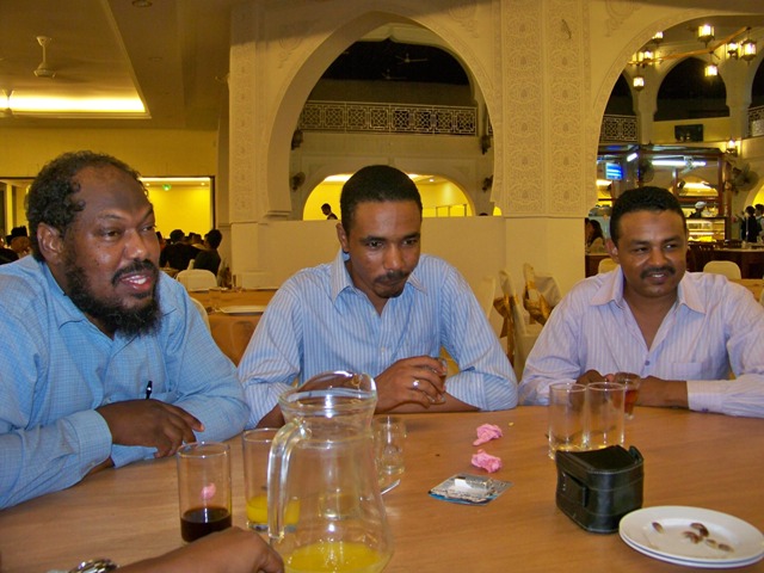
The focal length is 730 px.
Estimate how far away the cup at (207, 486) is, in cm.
89.9
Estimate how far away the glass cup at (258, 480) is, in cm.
94.8
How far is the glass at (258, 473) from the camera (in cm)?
94.8
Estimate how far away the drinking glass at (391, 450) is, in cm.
114.8
